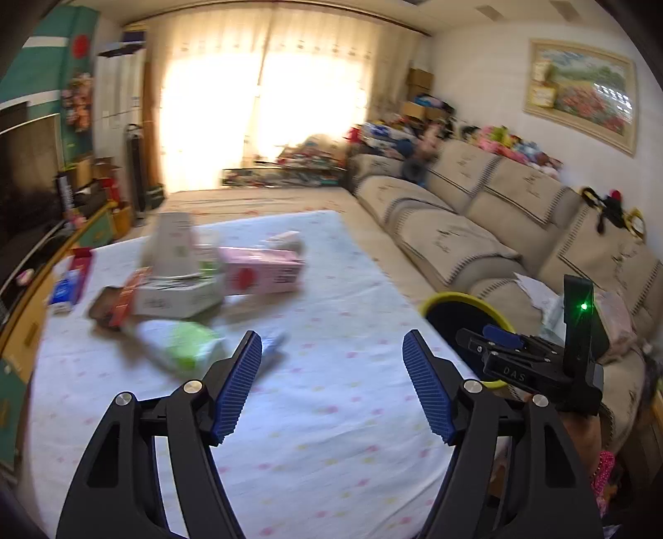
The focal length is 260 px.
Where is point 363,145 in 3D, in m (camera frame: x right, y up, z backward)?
(0.330, 1.243, -2.258)

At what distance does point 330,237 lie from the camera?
1.660ft

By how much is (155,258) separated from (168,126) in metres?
2.744

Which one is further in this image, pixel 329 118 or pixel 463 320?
pixel 329 118

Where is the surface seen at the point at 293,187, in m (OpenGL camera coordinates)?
(-0.354, 0.854, -2.418)

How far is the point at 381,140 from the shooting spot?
84.64 inches

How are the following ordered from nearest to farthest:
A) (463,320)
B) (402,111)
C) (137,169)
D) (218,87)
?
(463,320) → (137,169) → (218,87) → (402,111)

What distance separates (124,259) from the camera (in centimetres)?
36.6

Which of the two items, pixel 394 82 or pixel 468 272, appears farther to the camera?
pixel 394 82

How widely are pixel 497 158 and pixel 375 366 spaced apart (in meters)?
1.936

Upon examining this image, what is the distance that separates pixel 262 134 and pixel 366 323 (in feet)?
8.904

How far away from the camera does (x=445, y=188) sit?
6.170 ft

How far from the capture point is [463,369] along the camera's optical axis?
11.52 inches

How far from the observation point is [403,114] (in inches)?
94.39

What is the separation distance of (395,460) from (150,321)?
0.983 ft

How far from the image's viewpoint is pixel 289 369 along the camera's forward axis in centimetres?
27.3

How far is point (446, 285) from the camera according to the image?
1.145 m

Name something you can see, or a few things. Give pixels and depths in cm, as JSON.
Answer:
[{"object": "pink carton", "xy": [261, 272], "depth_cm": 31.8}, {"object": "yellow-rimmed bin", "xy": [452, 307], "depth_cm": 50.3}]
